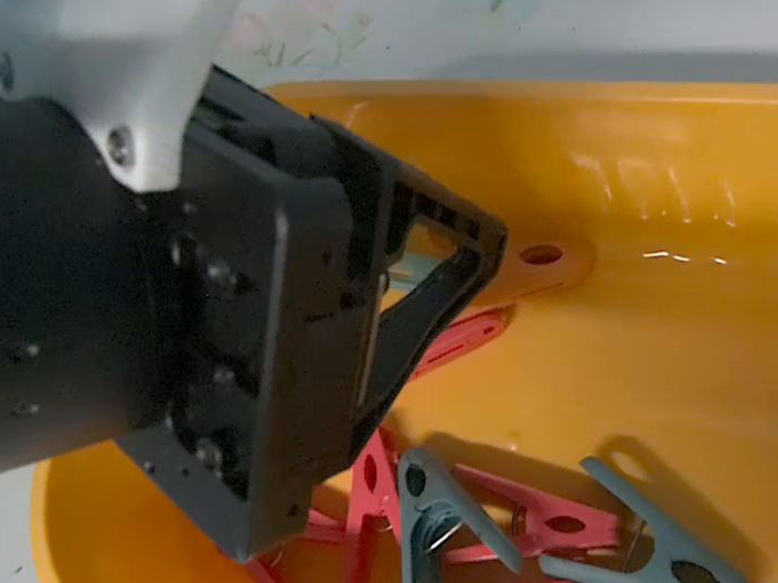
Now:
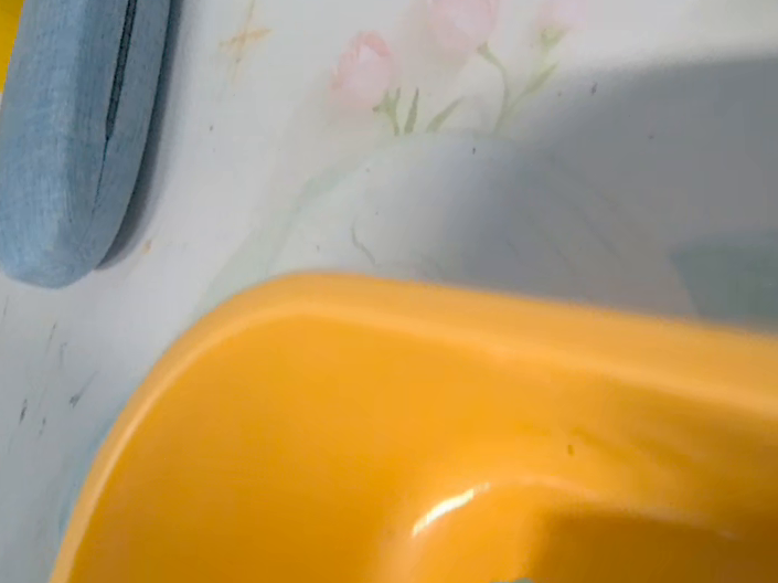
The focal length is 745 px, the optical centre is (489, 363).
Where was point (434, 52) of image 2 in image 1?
[295, 28]
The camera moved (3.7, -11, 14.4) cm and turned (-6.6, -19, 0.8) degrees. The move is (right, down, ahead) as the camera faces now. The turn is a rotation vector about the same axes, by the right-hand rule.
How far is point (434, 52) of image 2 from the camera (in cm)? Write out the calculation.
Same point in image 1: (295, 28)
Lens distortion: small, but non-square pixels can throw off triangulation
Depth by eye ≈ 19.8 cm
